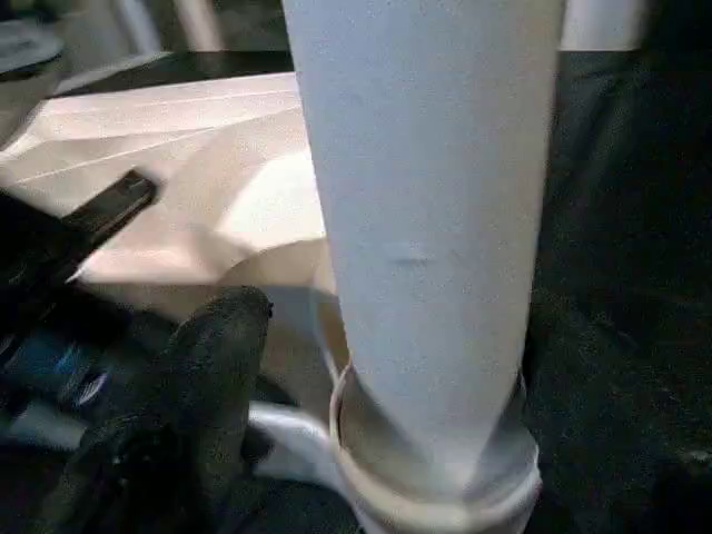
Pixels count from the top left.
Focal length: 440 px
I want to know how far the point at [455, 272] is from the socket located at [435, 490]. Report lengths in inches. Number only.
2.2
Can you tell how far the socket located at [435, 490] is from the camera in inches? Number only.
3.6
Estimate depth: the point at [605, 419]. Report lengths in inches. Number only.
2.5
In this image, which is closer: the point at [452, 104] or the point at [526, 485]?
point at [452, 104]
Work out how far the point at [576, 451] is from the point at [503, 503]. Report lengths in inches. Number only.
1.3
